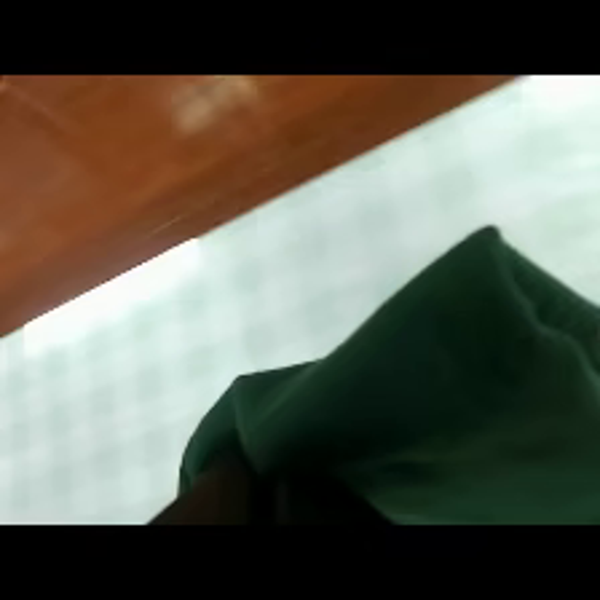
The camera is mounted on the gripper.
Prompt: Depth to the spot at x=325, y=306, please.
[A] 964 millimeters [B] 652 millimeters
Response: [B]

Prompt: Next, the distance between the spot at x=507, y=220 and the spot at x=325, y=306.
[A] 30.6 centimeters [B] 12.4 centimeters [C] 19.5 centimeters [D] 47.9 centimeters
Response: [C]

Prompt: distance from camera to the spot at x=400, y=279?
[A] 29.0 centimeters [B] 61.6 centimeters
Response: [B]

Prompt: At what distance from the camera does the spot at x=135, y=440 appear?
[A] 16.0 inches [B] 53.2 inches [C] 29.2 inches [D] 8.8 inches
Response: [C]

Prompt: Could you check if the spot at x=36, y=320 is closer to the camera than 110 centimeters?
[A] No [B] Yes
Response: [B]

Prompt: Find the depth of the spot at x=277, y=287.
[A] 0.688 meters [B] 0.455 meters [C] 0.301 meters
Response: [A]

